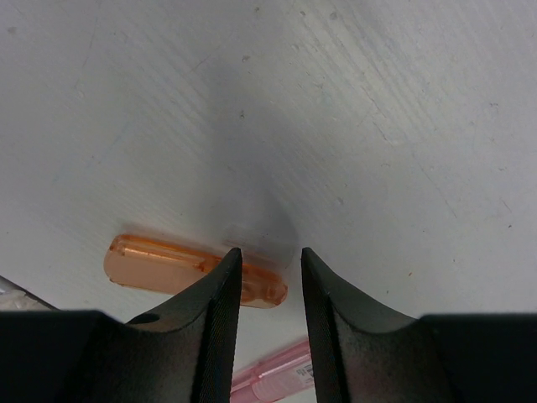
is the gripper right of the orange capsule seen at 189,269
Yes
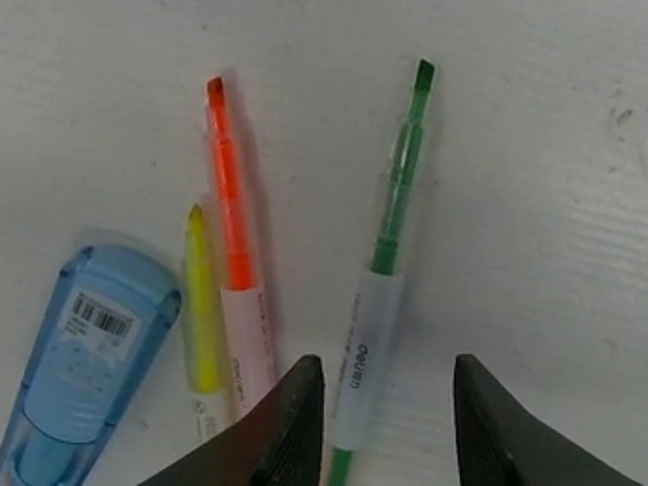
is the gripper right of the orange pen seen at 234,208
Yes
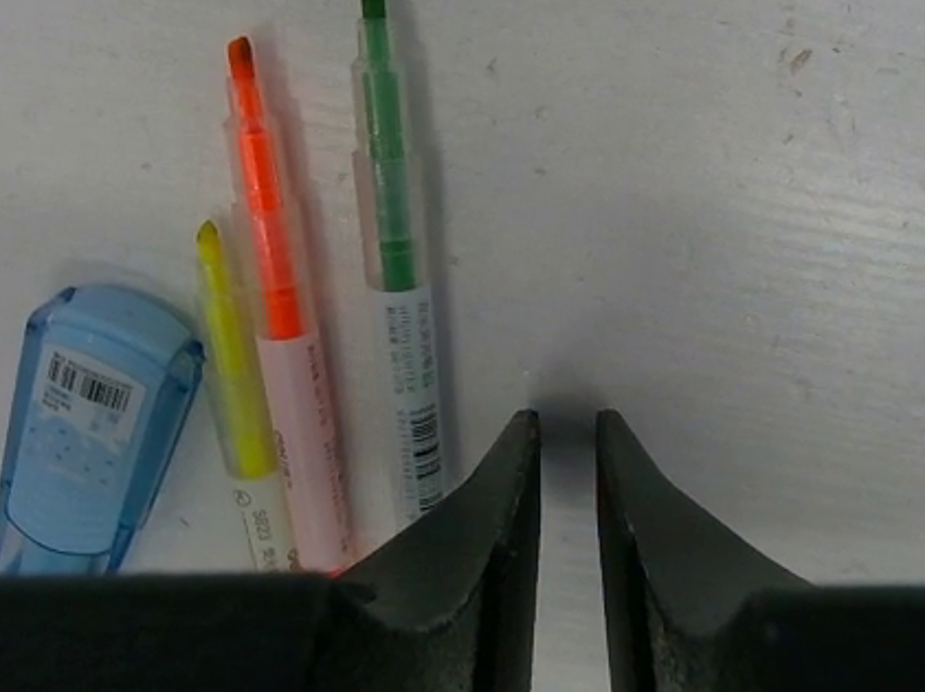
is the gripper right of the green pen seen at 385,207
Yes
